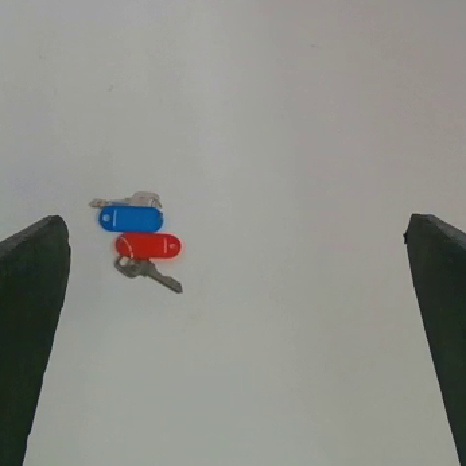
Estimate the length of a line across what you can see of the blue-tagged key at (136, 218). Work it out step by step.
Real size ~ 4.8 cm
Endpoints: (98, 218), (162, 218)
Apparent size = 162 - 98 = 64 px
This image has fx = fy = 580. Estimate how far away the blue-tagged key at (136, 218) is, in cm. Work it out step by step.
Distance = focal length * real size / apparent size = 580 * 4.8 / 64 = 43.5 cm
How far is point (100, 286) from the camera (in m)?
0.411
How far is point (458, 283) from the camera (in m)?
0.116
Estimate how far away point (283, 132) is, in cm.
52.9
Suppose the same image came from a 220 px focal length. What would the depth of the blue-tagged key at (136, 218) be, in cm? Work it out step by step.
Distance = focal length * real size / apparent size = 220 * 4.8 / 64 = 16.5 cm
